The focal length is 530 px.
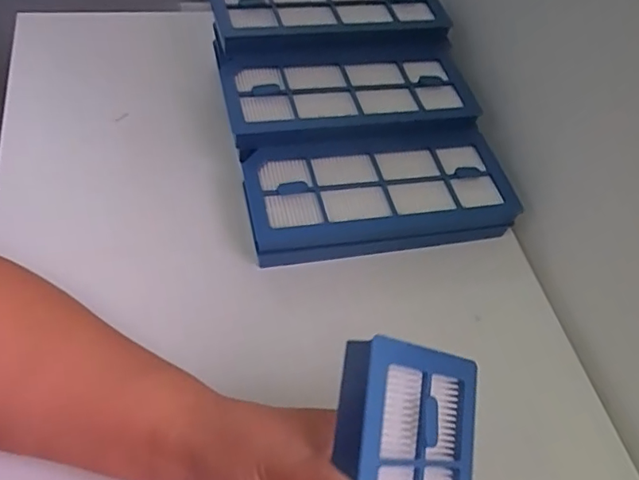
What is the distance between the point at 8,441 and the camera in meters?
0.266

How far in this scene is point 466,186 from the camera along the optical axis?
1.405 ft

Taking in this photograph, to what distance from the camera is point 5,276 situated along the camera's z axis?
0.290 m

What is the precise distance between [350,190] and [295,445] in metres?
0.216

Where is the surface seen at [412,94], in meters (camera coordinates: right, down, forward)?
(0.078, -0.123, 0.453)

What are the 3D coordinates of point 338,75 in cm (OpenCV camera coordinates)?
(1.7, -14.2, 46.2)

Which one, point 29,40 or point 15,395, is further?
point 29,40

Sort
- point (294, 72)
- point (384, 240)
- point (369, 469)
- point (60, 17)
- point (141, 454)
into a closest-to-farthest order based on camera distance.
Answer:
point (369, 469), point (141, 454), point (384, 240), point (294, 72), point (60, 17)

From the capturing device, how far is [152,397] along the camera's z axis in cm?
25.9

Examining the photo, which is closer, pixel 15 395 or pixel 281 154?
pixel 15 395

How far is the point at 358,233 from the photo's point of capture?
387 millimetres

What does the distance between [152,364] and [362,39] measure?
0.320 meters

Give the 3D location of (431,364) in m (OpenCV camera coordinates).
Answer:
(0.052, 0.058, 0.250)

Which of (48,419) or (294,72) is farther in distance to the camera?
(294,72)

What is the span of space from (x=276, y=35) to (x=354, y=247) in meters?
0.185

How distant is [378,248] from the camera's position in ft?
1.329

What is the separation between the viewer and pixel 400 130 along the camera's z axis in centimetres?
42.8

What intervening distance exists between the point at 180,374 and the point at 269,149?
19.5 cm

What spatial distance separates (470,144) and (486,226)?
3.04 inches

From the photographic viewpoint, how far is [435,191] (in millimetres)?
424

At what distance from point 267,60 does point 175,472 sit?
0.317 meters

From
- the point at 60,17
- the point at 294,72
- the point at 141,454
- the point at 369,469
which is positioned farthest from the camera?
the point at 60,17

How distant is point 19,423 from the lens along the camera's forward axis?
25.9 cm
